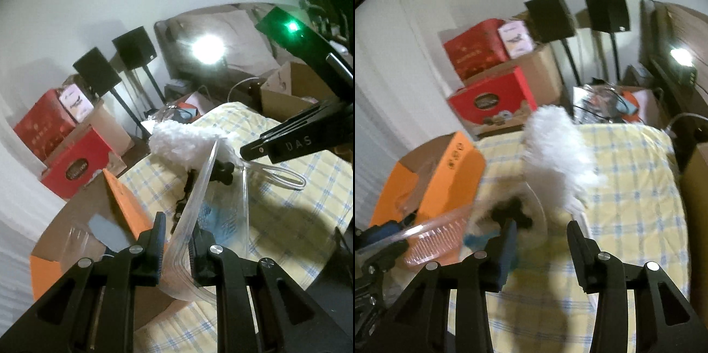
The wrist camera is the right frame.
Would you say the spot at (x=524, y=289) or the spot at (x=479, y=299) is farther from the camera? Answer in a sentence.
Given the spot at (x=524, y=289) and the spot at (x=479, y=299), the farther one from the lens is the spot at (x=524, y=289).
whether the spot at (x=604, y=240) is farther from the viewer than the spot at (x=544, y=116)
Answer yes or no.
no
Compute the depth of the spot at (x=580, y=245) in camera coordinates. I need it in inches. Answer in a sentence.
The camera's distance to the spot at (x=580, y=245) comes out to 3.2 in.
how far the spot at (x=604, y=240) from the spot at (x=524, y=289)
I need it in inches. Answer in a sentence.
The direct distance between the spot at (x=604, y=240) and the spot at (x=524, y=289) works out to 4.7 in.
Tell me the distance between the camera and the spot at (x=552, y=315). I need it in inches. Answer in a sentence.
Along the camera's viewing axis, the spot at (x=552, y=315) is 5.7 in out.
